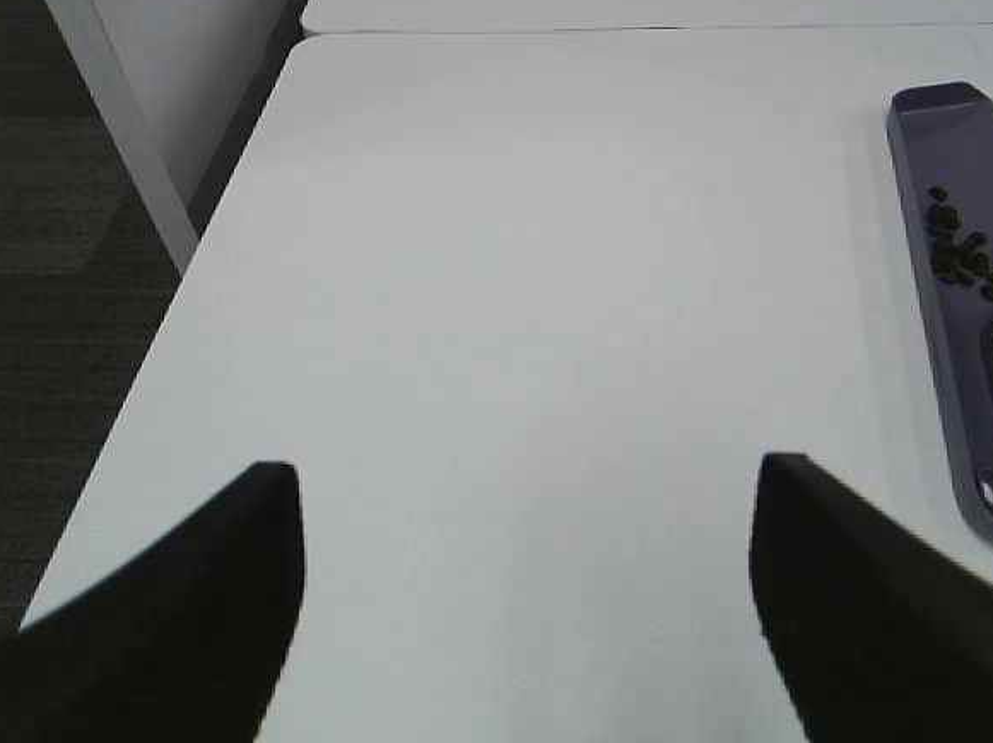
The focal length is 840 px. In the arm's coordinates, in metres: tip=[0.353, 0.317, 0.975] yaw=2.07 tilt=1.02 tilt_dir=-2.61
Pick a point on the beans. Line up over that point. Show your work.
Beans: at (975, 258)
Going straight down, the gripper lands: below the picture
Offset right in the picture ≈ 0.249 m
Offset up in the picture ≈ 0.264 m
Picture right, in the arm's axes = (cos(yaw), sin(yaw)) = (cos(2.07), sin(2.07)) = (-0.479, 0.878)
Picture up, in the arm's axes = (-sin(yaw), cos(yaw)) = (-0.878, -0.479)
Move = offset right * picture right + offset up * picture up = 0.249 * (-0.479, 0.878) + 0.264 * (-0.878, -0.479) = (-0.351, 0.092) m
Target = tip + move = (0.353, 0.317) + (-0.351, 0.092) = (0.002, 0.409) m
Length of the move = sqrt((-0.351)^2 + 0.092^2) = 0.363 m
Lined up before moving (within 0.02 m)? 0.363 >= 0.02, so no
